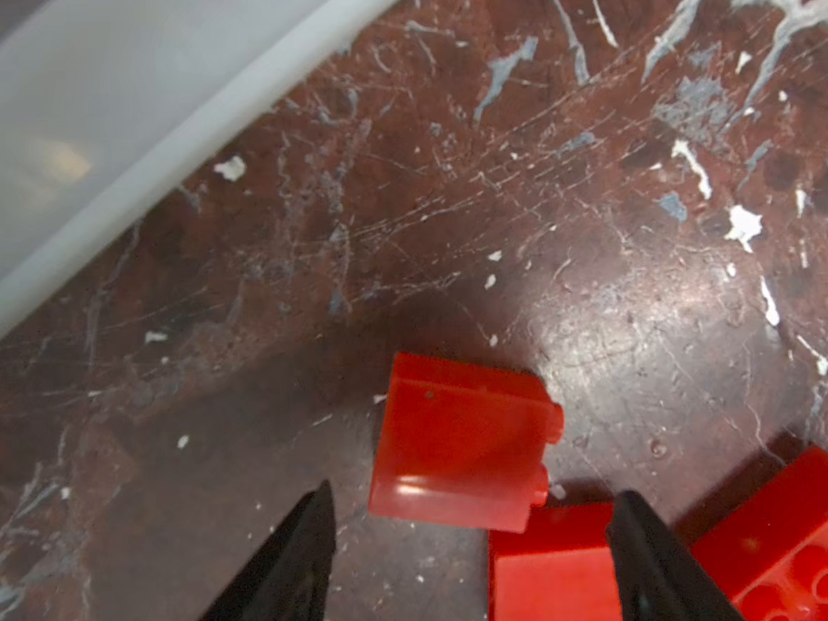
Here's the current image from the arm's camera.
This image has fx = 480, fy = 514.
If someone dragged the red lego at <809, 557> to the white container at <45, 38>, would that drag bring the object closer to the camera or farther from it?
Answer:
closer
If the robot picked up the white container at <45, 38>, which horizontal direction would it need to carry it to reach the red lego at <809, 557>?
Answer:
right
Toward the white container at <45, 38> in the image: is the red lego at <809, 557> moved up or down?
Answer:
up
